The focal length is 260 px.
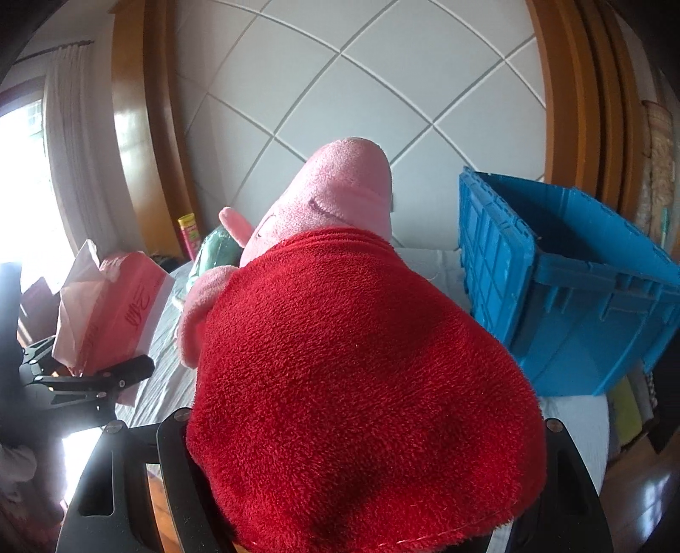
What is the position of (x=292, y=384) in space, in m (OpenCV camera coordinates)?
(-0.010, 0.021, 0.056)

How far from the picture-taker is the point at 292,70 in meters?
0.70

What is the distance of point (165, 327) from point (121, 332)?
559 mm

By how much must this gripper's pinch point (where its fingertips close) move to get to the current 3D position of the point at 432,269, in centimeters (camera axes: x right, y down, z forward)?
(27.3, -10.0, 60.0)

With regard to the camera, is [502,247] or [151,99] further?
[151,99]

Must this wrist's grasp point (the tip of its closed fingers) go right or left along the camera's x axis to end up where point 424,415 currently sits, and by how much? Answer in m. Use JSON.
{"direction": "right", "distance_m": 0.018}

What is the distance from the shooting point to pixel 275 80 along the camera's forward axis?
2.381 feet

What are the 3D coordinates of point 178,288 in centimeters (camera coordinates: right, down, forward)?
(-55.3, -1.4, 81.4)

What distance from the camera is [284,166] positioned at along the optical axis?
919 mm

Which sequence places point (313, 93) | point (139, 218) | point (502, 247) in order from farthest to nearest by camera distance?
1. point (139, 218)
2. point (313, 93)
3. point (502, 247)

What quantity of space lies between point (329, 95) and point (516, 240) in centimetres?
82.1

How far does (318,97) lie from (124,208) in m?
1.14

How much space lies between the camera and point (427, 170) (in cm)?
81.0

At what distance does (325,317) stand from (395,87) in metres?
0.93

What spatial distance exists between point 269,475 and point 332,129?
3.194ft

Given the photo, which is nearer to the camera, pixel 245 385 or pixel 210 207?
pixel 245 385

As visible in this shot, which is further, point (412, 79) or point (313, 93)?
point (313, 93)

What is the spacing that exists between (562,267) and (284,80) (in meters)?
1.00

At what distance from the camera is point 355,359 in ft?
0.20

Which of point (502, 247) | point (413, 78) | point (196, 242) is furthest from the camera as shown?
point (196, 242)

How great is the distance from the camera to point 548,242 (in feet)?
2.06

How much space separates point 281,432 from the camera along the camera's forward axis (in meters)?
0.05

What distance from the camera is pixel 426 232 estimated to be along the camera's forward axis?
932mm

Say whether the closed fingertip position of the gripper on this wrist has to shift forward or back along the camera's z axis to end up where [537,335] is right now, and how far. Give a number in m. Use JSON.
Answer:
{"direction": "forward", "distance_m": 0.151}

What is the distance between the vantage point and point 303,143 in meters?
0.85

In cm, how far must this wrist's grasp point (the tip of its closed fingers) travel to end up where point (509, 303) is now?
25.6

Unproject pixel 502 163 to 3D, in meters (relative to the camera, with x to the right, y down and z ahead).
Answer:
(0.575, -0.446, 0.712)
